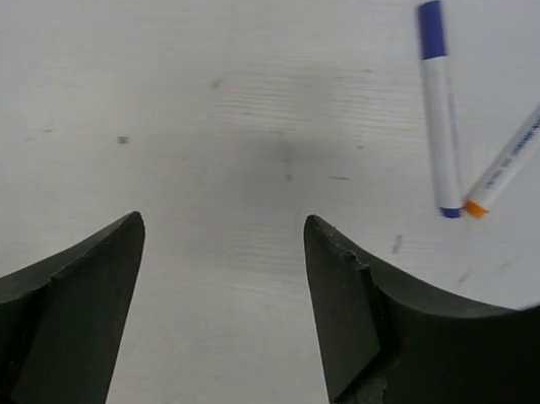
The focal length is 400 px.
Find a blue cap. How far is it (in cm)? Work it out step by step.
Position in the image: (429, 12)
Endpoints: (428, 2), (434, 57)
Size in the image = sqrt((434 - 428)^2 + (57 - 2)^2) = 55 px
True size ≈ 3.0 cm
Distance from the camera = focal length * true size / size in the image = 400 * 3.0 / 55 = 21.8 cm
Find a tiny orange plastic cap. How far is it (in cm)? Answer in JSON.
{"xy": [475, 210], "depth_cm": 23.4}
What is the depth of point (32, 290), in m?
0.08
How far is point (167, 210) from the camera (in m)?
0.27
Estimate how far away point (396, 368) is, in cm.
6.6
